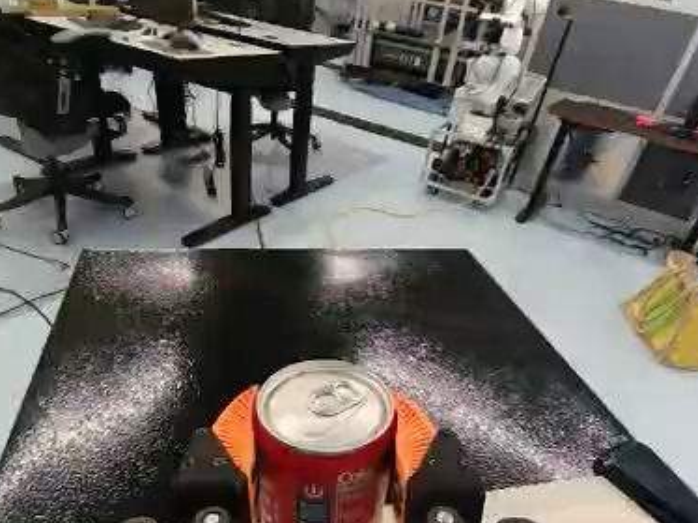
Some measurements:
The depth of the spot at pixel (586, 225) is 309 centimetres.
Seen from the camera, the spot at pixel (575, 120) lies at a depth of 259 centimetres.
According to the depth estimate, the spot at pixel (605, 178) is 304 centimetres from the camera.
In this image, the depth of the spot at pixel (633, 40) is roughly 277 centimetres.
